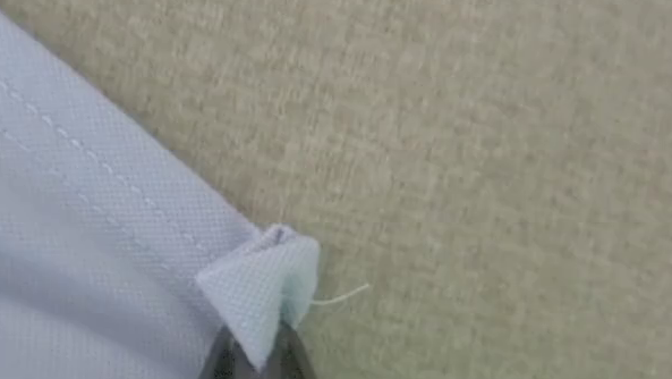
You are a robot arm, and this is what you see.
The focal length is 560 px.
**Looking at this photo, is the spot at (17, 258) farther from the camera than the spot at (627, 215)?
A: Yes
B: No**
B

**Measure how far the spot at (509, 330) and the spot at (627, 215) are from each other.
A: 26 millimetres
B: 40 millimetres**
B

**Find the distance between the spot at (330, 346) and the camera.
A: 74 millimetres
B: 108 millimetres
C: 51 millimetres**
B

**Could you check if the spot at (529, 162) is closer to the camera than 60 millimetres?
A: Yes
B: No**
B

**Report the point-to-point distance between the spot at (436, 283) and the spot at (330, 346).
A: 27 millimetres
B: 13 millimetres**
A

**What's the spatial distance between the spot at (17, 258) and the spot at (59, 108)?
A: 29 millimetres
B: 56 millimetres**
A

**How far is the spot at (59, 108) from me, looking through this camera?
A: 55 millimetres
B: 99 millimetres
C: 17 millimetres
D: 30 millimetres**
B

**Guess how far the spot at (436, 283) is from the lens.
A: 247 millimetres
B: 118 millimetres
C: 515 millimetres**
B

